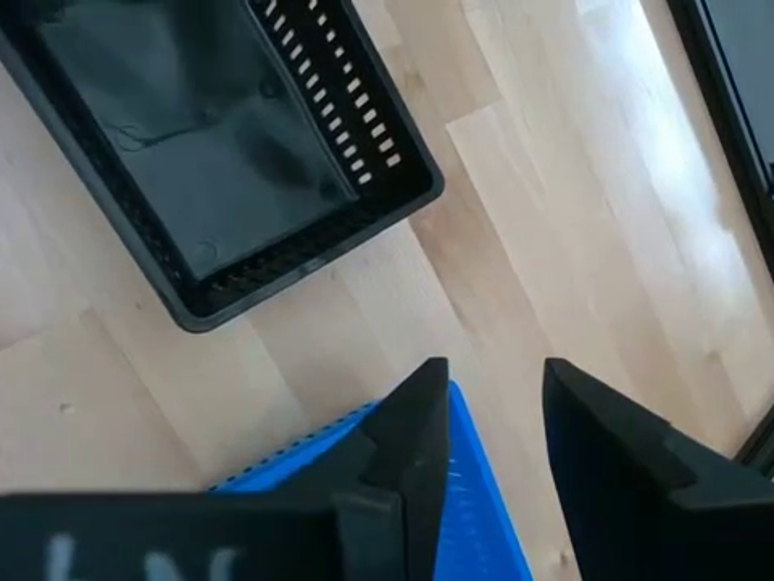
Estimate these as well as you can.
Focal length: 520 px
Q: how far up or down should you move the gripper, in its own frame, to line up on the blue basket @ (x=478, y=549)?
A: 13.2 centimetres down.
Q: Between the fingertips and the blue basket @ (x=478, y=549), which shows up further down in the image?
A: The blue basket @ (x=478, y=549).
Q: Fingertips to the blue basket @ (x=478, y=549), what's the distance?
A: 15.4 centimetres.
